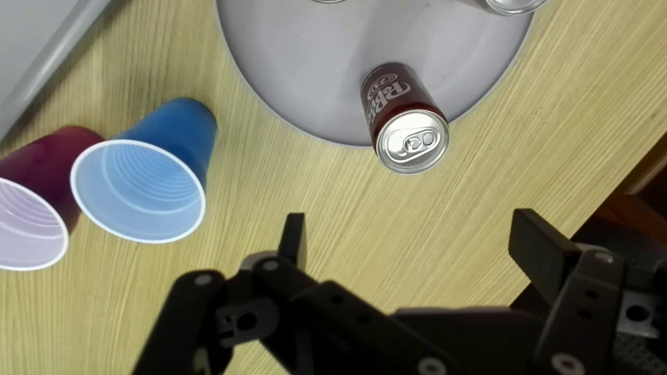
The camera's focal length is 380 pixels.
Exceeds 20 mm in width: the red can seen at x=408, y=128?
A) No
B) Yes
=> B
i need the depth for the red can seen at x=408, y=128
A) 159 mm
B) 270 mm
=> B
